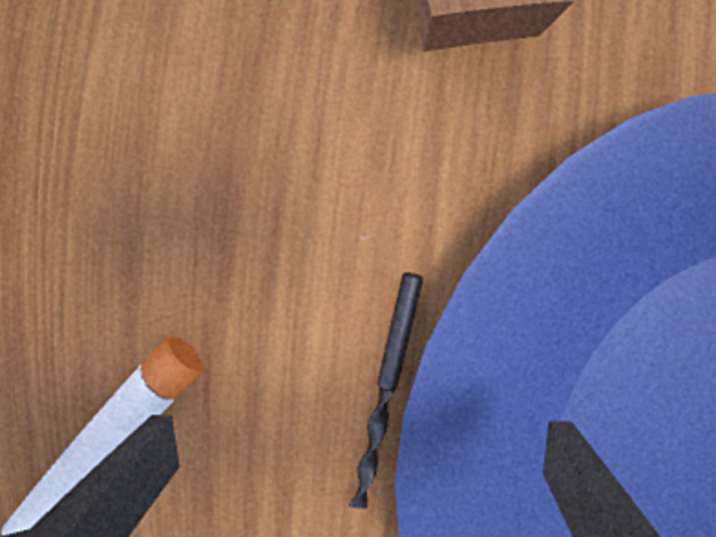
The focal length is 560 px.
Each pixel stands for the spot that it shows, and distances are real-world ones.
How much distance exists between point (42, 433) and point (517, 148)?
0.204m

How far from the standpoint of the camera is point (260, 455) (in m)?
0.187

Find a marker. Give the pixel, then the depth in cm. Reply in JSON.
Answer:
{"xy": [114, 426], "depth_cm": 17.2}

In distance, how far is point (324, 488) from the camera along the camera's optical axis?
188 millimetres

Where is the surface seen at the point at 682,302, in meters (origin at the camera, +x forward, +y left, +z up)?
(0.167, -0.109, -0.010)

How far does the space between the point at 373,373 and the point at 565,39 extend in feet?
0.413

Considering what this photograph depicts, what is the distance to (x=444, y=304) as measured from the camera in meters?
0.176

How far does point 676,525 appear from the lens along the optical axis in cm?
17.9

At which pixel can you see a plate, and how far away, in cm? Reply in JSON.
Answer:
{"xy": [691, 369], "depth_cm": 17.0}

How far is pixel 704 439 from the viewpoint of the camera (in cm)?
17.3

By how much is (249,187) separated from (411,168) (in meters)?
0.051

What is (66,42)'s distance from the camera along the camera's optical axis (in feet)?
0.562

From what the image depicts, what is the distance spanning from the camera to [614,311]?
168 millimetres

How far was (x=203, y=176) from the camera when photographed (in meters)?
0.175

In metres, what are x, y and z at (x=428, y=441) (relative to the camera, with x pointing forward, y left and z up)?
(0.163, -0.021, -0.052)
